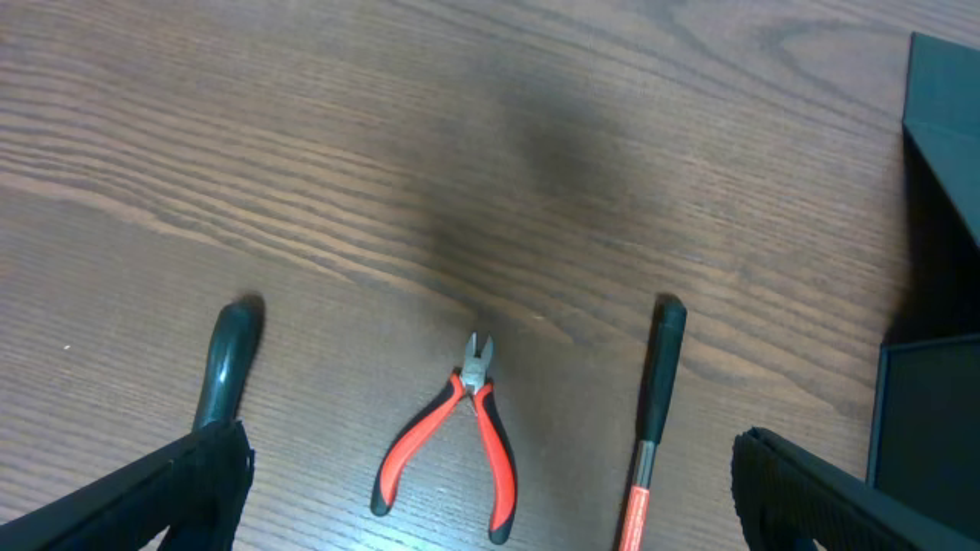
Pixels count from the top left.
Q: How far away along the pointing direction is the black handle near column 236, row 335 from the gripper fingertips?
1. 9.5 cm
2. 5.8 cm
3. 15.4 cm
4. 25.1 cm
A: 3. 15.4 cm
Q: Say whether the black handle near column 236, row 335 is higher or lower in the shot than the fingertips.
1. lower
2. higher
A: 2. higher
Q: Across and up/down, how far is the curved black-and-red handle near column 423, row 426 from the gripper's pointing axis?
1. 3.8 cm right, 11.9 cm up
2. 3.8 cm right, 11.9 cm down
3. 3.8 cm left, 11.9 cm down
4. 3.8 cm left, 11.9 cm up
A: 3. 3.8 cm left, 11.9 cm down
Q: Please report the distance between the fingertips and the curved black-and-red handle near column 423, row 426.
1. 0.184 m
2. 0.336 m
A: 1. 0.184 m
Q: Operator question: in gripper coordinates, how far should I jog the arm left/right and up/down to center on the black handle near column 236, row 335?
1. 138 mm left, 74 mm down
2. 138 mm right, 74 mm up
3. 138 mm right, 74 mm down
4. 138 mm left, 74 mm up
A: 1. 138 mm left, 74 mm down
